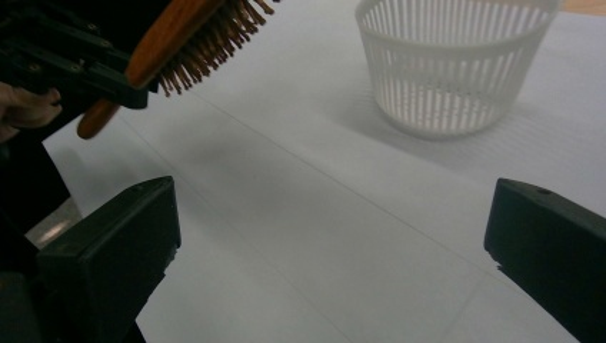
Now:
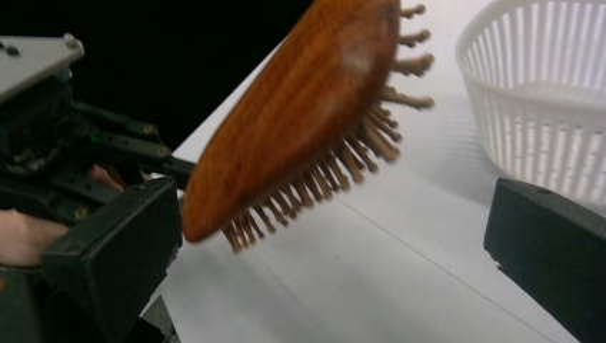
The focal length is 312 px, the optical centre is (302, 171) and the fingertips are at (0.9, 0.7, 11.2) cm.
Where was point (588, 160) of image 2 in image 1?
[445, 105]
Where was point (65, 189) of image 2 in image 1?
[18, 49]
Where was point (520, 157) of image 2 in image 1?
[403, 104]
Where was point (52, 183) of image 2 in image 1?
[4, 43]
